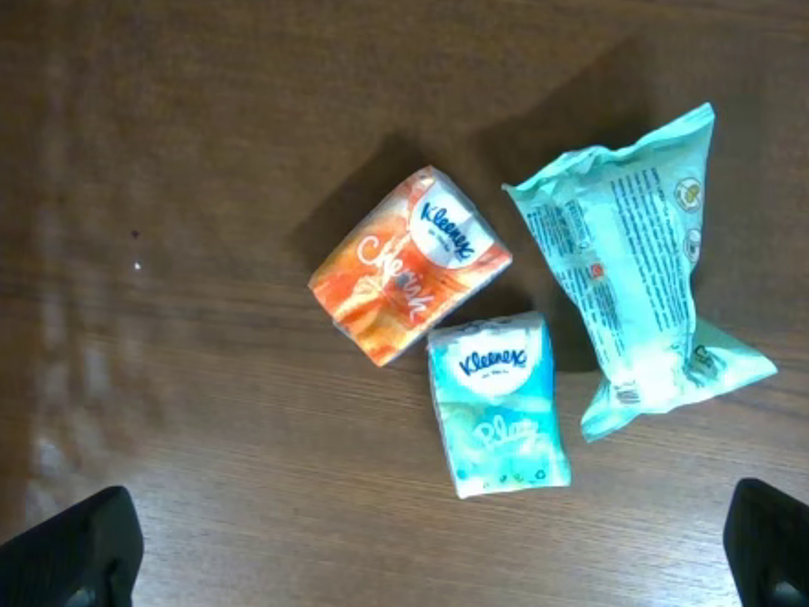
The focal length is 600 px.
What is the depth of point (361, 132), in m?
0.267
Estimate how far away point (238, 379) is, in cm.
29.4
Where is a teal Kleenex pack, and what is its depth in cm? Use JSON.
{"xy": [491, 357], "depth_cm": 25.1}
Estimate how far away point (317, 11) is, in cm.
25.9
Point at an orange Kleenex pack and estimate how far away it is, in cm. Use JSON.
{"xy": [421, 253], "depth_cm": 25.1}
